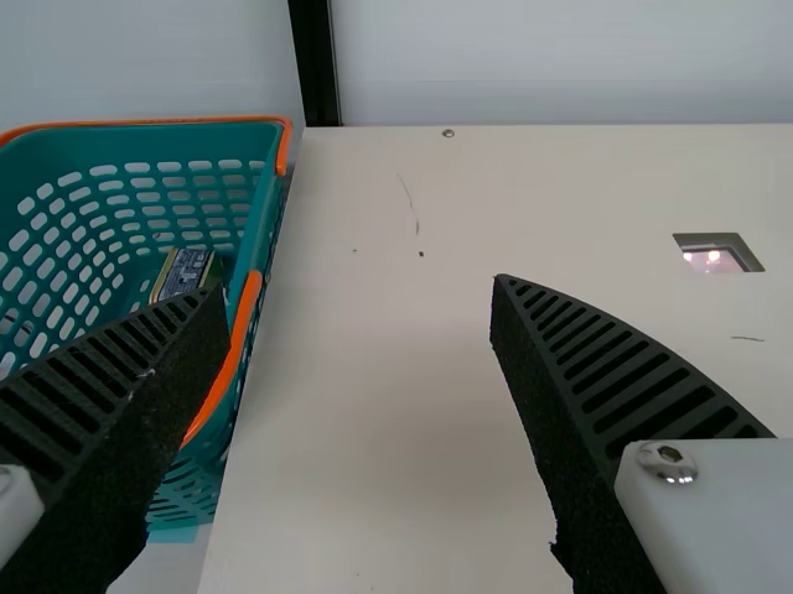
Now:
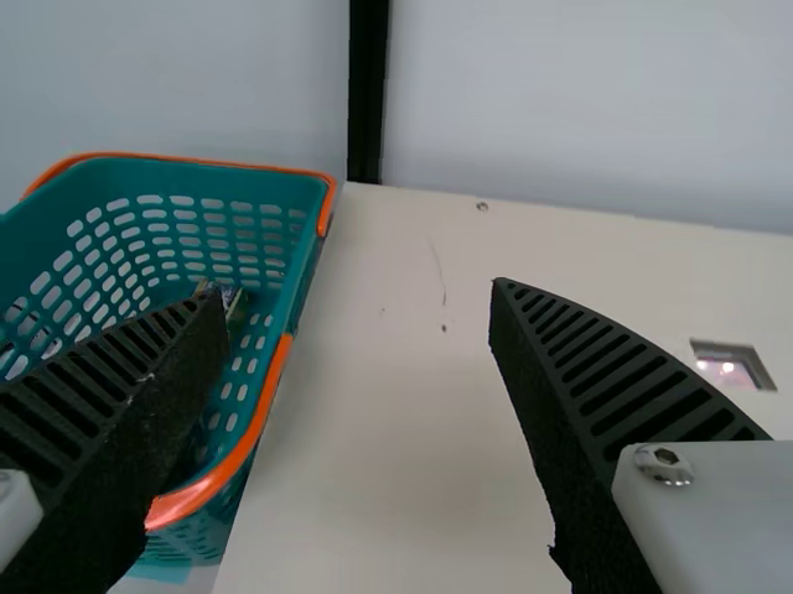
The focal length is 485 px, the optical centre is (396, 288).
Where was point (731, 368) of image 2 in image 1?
[717, 256]
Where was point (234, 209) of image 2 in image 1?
[193, 169]
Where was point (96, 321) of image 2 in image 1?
[66, 301]
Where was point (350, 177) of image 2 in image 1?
[308, 123]
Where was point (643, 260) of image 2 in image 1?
[619, 165]
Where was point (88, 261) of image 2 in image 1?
[47, 240]
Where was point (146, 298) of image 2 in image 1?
[119, 276]
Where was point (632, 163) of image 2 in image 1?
[598, 70]
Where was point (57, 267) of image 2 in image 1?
[14, 248]
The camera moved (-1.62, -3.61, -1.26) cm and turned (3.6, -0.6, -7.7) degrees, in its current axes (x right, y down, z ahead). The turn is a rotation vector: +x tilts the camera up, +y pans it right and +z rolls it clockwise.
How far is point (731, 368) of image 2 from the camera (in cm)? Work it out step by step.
In image 1: (717, 256)
Lens distortion: small
With the camera's turn undone = (717, 256) rotated by (-3.6, 0.6, 7.7) degrees = (724, 330)
Disparity in y = 330 - 368 = -38 px
Pixels from centre = 330 - 288 = 42 px
Depth = (focal length * move down - pixels from centre * move ahead) / disparity = (485 * (-3.61) - 42 * (-1.26)) / (-38) = (-1750.85 - (-52.92)) / (-38) = -1697.93 / (-38) = 44.7 cm
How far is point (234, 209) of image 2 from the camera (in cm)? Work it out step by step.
In image 1: (193, 169)
Lens distortion: small
With the camera's turn undone = (193, 169) rotated by (-3.6, 0.6, 7.7) degrees = (217, 176)
Disparity in y = 176 - 209 = -33 px
Pixels from centre = 176 - 288 = -112 px
Depth = (focal length * move down - pixels from centre * move ahead) / disparity = (485 * (-3.61) - (-112) * (-1.26)) / (-33) = (-1750.85 - 141.12) / (-33) = -1891.97 / (-33) = 57.3 cm
